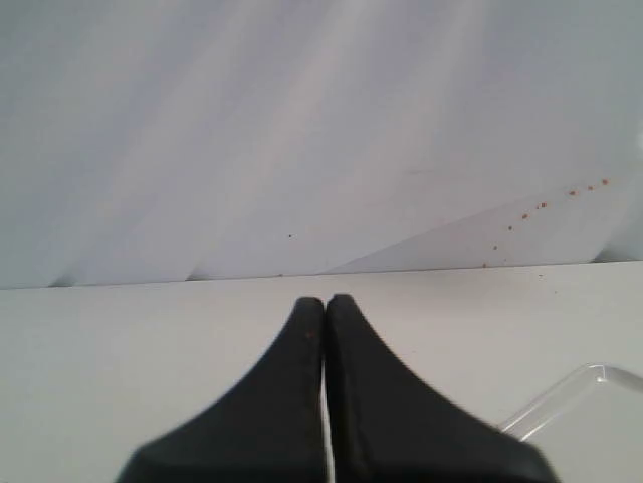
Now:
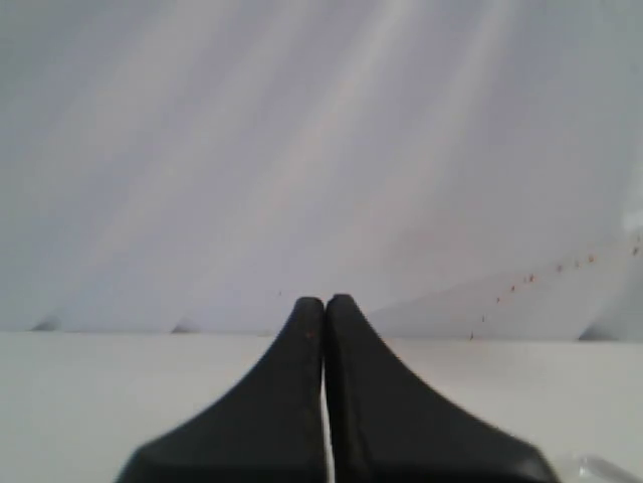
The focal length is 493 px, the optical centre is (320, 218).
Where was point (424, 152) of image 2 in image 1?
[428, 79]
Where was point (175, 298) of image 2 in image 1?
[185, 246]
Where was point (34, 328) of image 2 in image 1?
[52, 283]
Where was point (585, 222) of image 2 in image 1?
[598, 142]
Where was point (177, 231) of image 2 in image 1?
[180, 180]
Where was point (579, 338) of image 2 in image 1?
[594, 259]
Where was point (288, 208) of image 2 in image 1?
[291, 149]
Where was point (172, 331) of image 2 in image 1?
[186, 279]
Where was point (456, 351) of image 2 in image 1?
[468, 281]
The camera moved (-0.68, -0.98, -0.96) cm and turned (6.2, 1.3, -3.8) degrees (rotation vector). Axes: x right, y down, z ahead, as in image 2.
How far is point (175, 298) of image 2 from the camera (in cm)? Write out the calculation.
Same point in image 1: (185, 246)
Lens distortion: small
Without the rotation = (185, 246) rotated by (-6.2, -1.3, 3.8) degrees = (168, 291)
Disparity in x = 168 - 175 = -7 px, too small to triangulate
Depth by eye ≈ 71.4 cm
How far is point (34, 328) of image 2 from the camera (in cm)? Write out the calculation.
Same point in image 1: (52, 283)
Lens distortion: small
Without the rotation = (52, 283) rotated by (-6.2, -1.3, 3.8) degrees = (26, 320)
Disparity in x = 26 - 34 = -8 px, too small to triangulate
Depth by eye ≈ 73.2 cm
